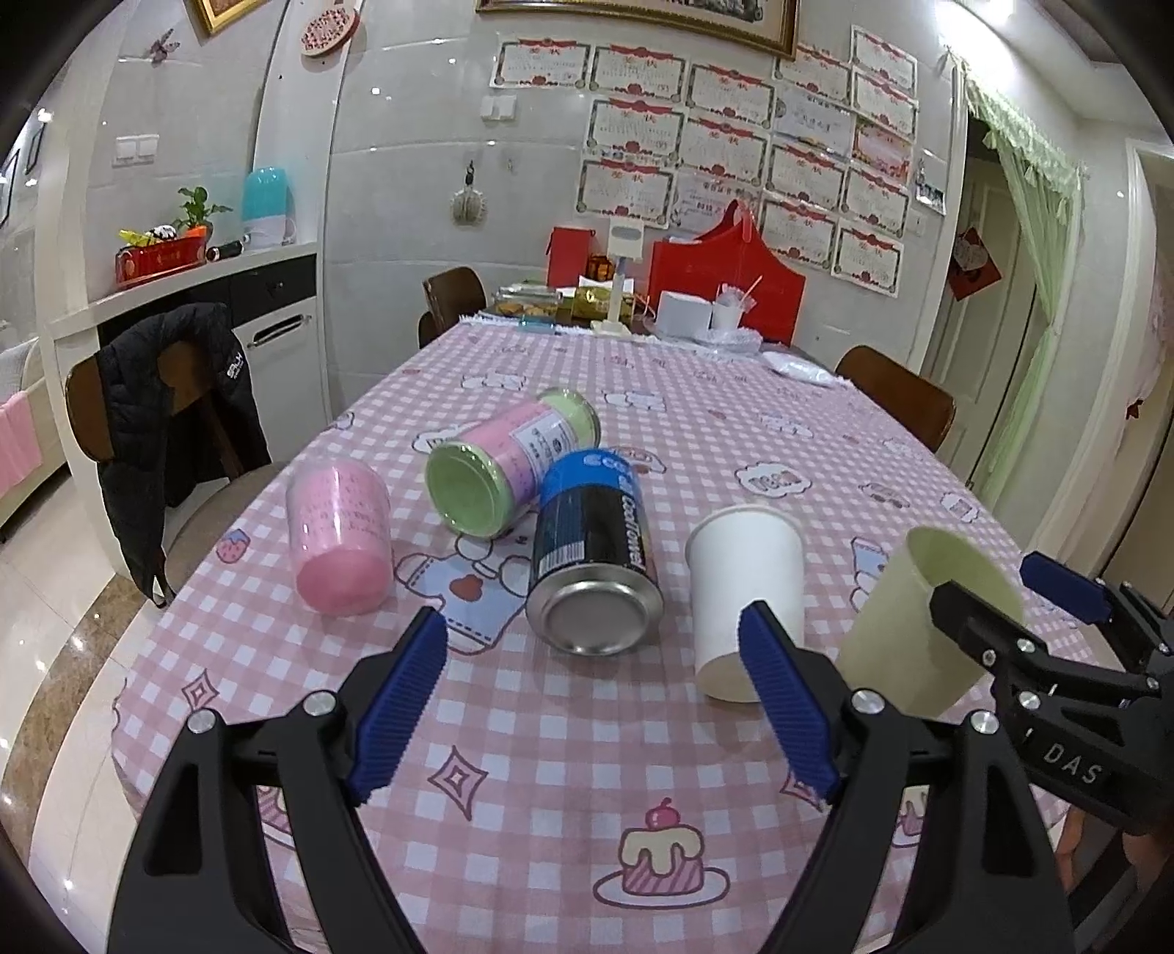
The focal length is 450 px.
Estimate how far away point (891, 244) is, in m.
1.11
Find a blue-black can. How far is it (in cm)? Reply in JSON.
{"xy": [593, 601], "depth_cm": 19.9}
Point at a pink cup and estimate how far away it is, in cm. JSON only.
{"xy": [336, 501], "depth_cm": 21.5}
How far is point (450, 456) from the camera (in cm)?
26.9
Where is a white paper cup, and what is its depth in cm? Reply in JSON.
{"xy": [743, 555], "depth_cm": 22.1}
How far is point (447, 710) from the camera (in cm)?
18.7
